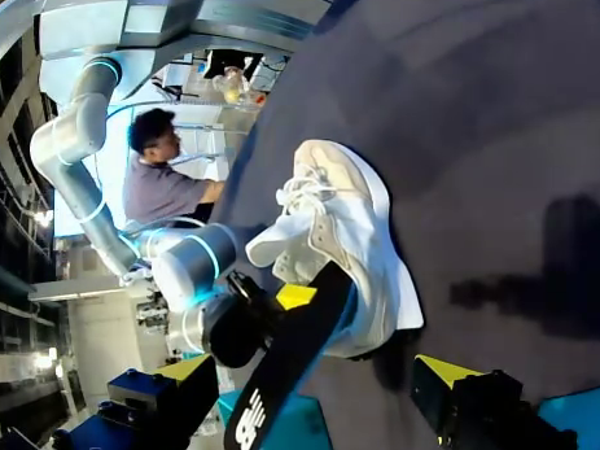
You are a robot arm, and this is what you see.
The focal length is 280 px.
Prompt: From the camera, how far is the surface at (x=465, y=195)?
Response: 22.9 centimeters

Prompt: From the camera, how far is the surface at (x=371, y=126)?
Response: 33.3 centimeters

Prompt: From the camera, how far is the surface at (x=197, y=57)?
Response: 234.6 centimeters

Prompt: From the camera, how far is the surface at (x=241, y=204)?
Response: 73.6 centimeters

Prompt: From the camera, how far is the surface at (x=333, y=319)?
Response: 21.8 centimeters

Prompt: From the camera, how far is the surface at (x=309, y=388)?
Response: 47.3 centimeters

